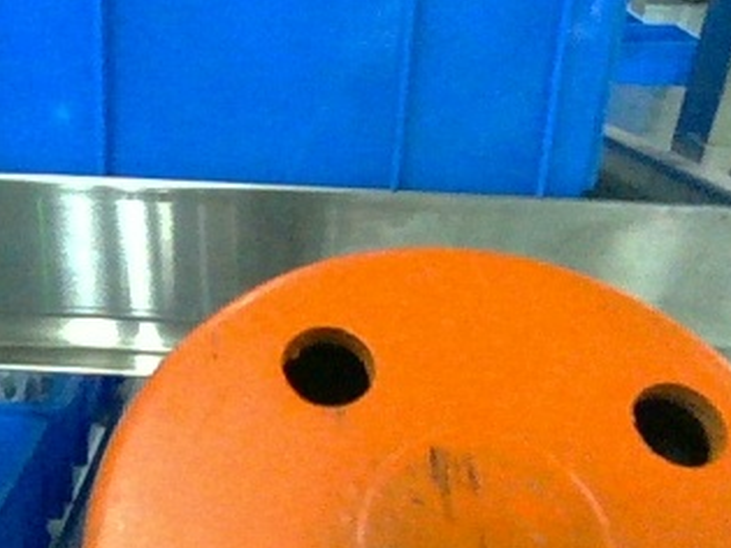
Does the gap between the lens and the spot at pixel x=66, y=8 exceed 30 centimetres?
yes
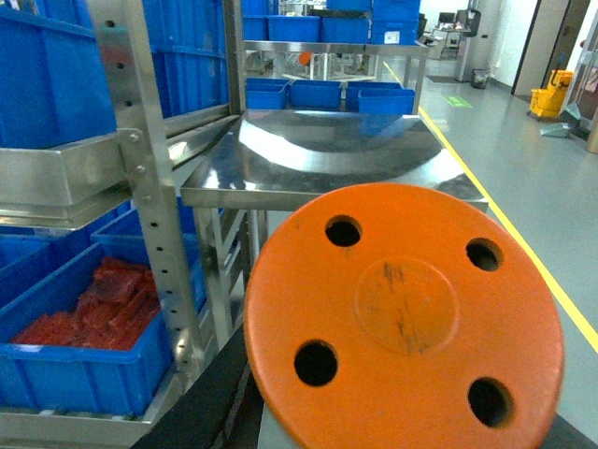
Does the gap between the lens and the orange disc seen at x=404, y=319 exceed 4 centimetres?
yes
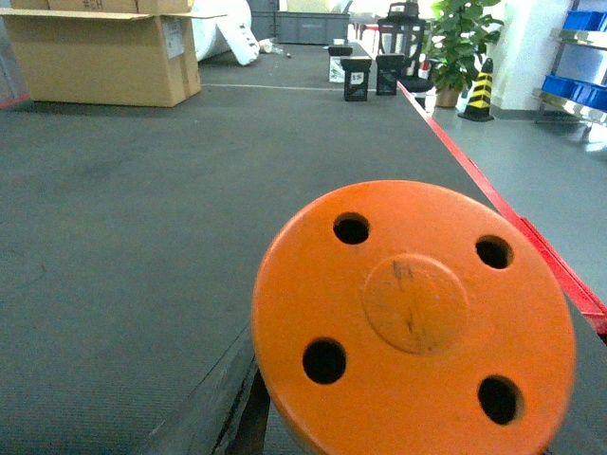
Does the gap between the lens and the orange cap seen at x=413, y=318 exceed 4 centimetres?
yes
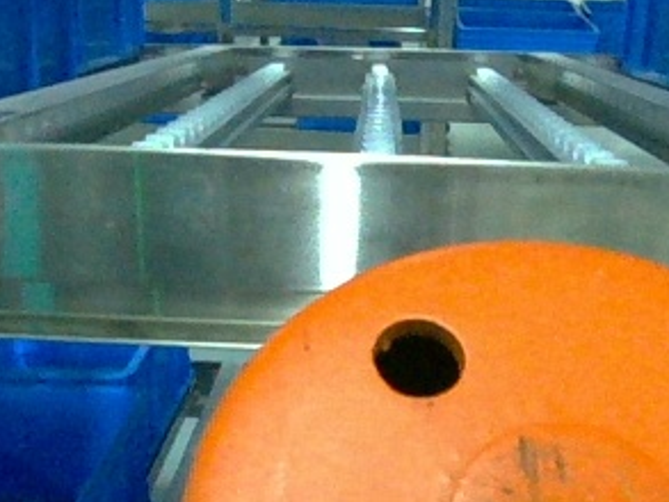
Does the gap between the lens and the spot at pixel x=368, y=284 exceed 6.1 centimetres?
yes
